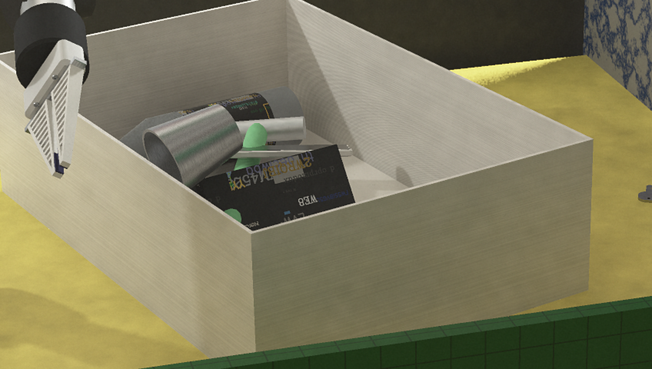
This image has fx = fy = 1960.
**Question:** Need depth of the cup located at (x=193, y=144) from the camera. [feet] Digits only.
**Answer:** 6.6

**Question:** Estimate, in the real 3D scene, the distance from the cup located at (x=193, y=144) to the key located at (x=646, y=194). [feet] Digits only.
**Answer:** 1.9

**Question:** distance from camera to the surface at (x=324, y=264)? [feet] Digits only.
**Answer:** 6.1

